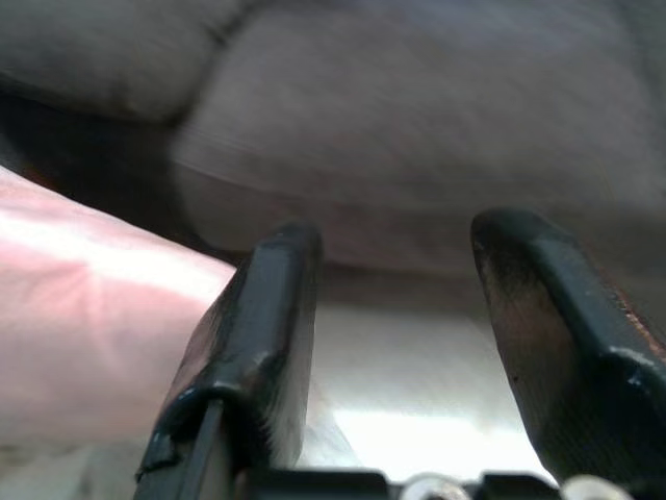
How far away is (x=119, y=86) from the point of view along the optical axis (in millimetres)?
412

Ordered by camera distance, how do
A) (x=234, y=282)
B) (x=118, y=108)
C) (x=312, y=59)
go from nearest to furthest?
(x=234, y=282), (x=118, y=108), (x=312, y=59)

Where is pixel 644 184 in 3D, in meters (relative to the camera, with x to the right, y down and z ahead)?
(0.325, -0.057, 0.439)

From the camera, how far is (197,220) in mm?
510

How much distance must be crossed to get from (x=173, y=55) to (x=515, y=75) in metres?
0.383

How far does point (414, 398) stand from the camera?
66.5cm

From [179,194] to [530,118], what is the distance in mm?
393

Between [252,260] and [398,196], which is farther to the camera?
[398,196]

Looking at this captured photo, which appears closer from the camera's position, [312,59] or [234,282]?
[234,282]

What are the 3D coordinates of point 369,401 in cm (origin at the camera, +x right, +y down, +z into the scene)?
(5.9, 25.5, 66.6)

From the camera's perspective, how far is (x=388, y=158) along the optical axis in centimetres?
44.8

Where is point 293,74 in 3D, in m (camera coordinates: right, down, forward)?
(-0.044, -0.187, 0.478)

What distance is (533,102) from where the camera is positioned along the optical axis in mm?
450

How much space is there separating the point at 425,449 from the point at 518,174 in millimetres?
413

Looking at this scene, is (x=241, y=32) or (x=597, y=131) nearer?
(x=597, y=131)

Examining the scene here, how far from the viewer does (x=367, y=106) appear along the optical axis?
1.477 feet

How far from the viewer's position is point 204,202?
489 mm

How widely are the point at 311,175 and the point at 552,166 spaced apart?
0.830ft

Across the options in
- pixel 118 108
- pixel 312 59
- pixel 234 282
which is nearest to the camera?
pixel 234 282

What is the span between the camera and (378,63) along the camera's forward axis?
0.472 m

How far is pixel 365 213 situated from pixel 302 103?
0.453ft

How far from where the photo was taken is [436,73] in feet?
1.516

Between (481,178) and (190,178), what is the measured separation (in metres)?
0.317
